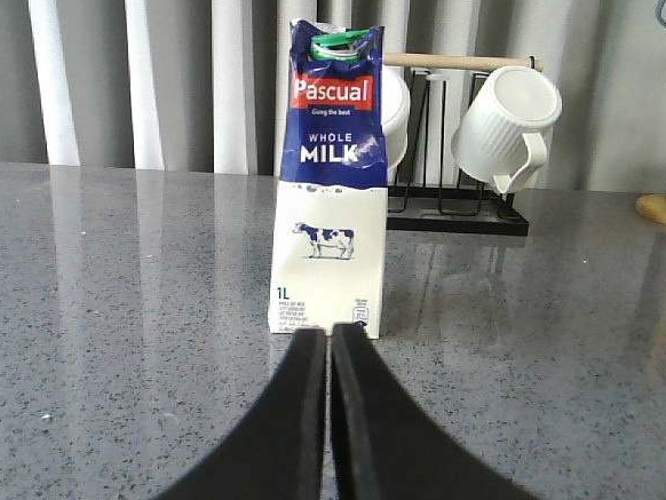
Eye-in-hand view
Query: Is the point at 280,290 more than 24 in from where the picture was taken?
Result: Nope
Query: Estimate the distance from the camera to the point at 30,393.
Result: 13 in
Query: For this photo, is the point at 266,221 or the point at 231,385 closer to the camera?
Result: The point at 231,385
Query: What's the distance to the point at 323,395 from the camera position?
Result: 4 in
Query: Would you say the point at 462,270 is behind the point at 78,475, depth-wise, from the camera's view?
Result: Yep
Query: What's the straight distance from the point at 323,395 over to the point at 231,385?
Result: 10 in
